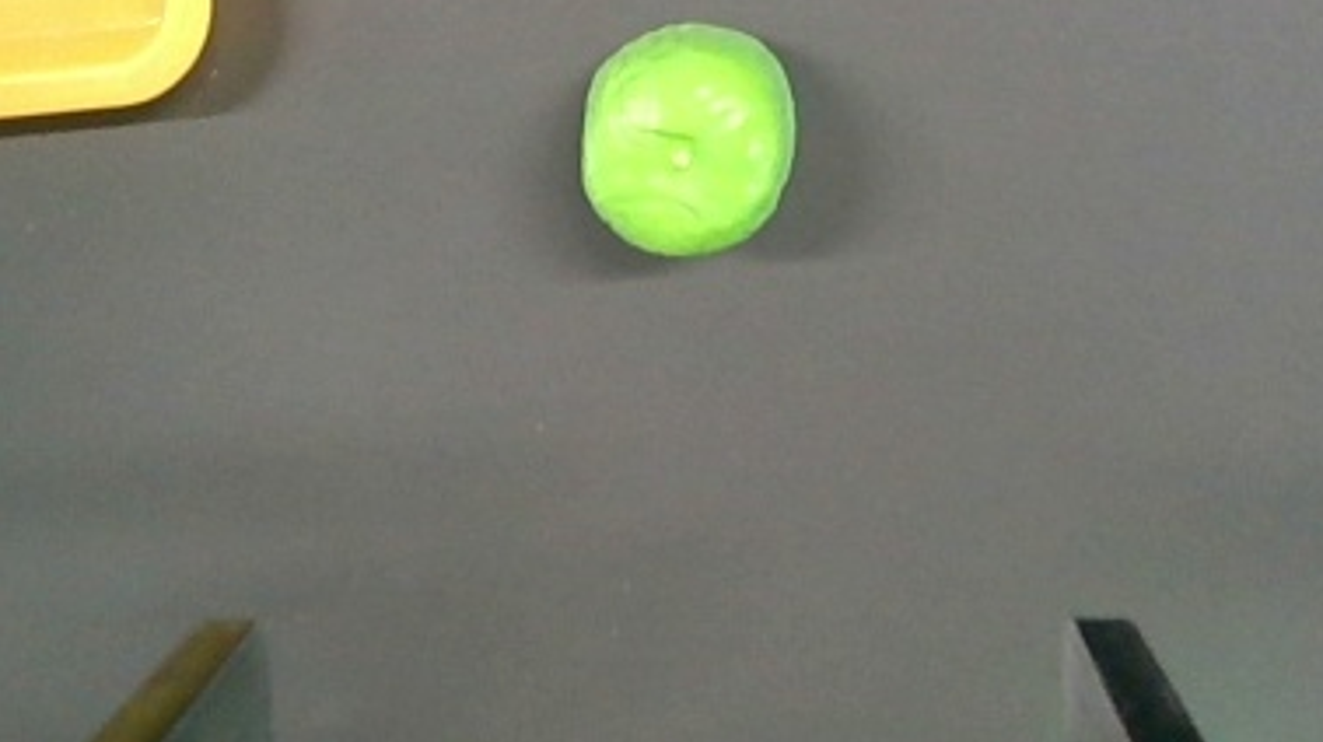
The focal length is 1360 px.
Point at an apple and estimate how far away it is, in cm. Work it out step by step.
Pixel: (691, 138)
Opposite edges: (687, 22), (687, 257)
Size in pixels = 257 - 22 = 235 px
True size: about 7.4 cm
Depth = focal length * true size / size in pixels = 1360 * 7.4 / 235 = 42.8 cm
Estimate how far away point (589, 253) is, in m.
0.486
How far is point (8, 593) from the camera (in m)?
0.516
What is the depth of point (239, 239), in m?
0.487
